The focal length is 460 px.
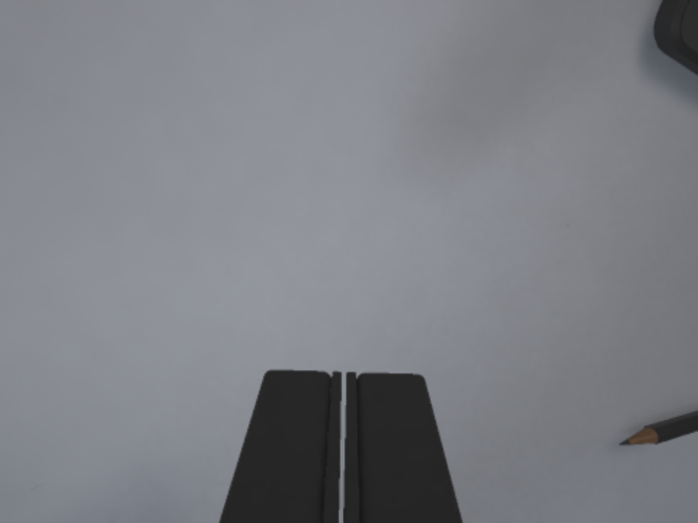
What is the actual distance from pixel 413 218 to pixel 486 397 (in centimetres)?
9.1

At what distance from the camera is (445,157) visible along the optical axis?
0.449 feet

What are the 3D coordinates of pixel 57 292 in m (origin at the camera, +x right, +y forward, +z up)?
(-0.071, 0.110, -0.008)

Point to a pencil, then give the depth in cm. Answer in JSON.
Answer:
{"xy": [690, 423], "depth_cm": 25.5}

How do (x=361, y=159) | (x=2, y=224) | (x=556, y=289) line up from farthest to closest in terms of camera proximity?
(x=556, y=289)
(x=361, y=159)
(x=2, y=224)

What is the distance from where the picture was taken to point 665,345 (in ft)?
0.74

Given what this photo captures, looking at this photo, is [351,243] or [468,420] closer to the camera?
[351,243]

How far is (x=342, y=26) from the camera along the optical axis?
0.11 meters

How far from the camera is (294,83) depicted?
0.367 feet

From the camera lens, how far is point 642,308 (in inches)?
8.15

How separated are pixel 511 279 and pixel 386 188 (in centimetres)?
6.5

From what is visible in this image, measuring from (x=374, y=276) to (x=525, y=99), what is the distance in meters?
0.07

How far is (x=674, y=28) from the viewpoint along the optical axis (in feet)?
0.46

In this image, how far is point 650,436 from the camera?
0.24 m

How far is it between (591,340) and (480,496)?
8.8 centimetres

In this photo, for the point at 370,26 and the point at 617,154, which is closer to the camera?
the point at 370,26

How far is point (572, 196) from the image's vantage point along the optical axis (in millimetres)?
163

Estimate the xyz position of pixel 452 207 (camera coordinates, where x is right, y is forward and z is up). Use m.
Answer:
(0.032, 0.145, 0.017)
